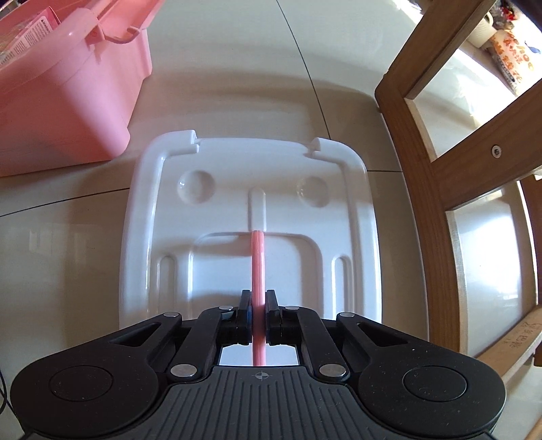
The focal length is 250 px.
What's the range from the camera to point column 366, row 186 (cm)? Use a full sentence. The camera sees point column 366, row 186 at a depth of 17.5 cm.
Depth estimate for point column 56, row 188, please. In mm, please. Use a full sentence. Seen from the camera, point column 56, row 188 lies at a depth of 201 mm.
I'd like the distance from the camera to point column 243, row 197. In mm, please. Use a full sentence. The z-distance from the camera to point column 243, row 197 is 161 mm.
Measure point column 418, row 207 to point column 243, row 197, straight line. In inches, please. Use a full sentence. Taking depth into account, point column 418, row 207 and point column 243, row 197 are 7.1 in apart.
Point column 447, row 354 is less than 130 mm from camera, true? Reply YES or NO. YES
